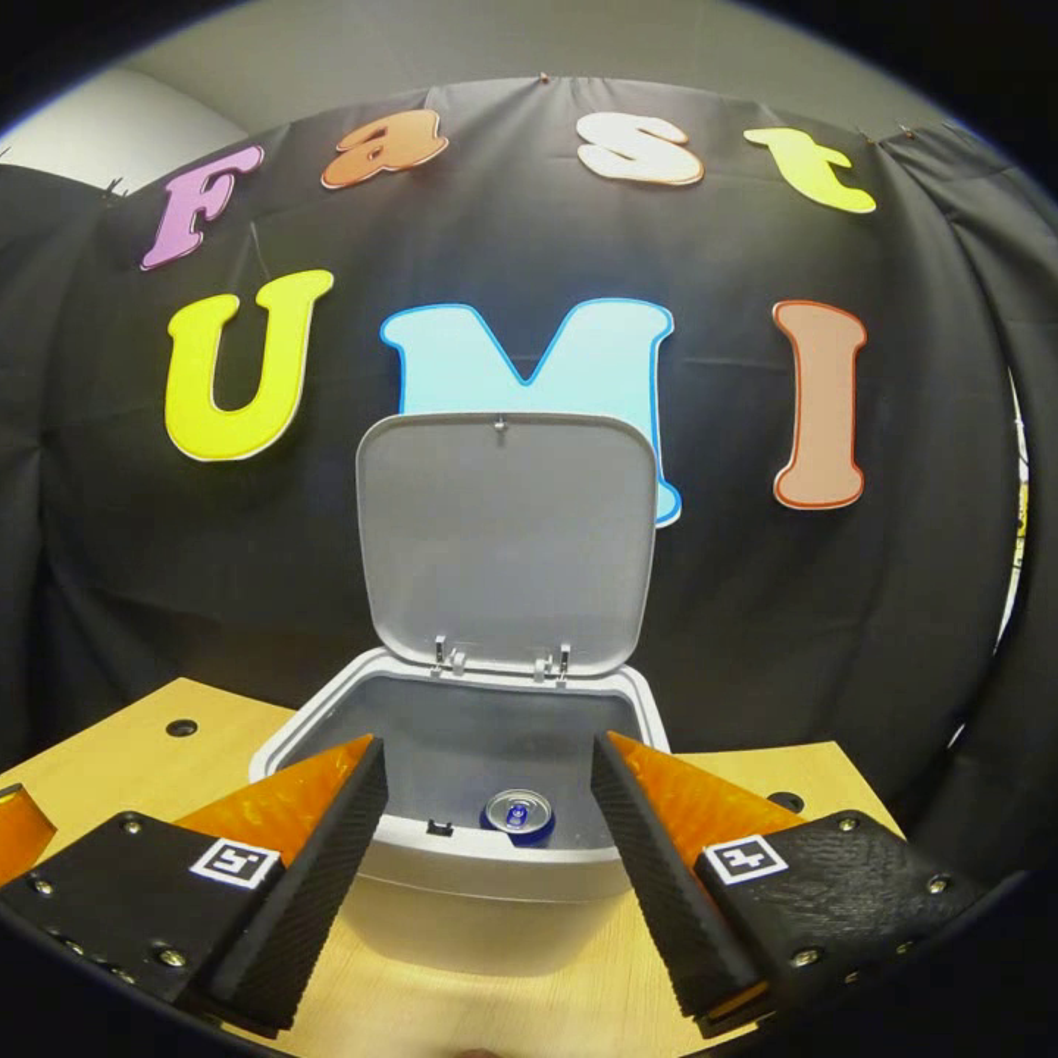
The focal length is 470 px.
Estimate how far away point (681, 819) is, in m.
0.09
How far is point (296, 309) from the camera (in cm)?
51.2
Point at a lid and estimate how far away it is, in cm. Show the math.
Location: (506, 494)
Edges: (361, 537), (651, 547)
Apparent span = √((651 − 361)² + (547 − 537)²) = 290 px
Actual span ≈ 19.2 cm
Distance from the camera = focal length × actual span / apparent span = 470 × 19.2 / 290 = 31.1 cm
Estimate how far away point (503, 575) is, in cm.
30.8
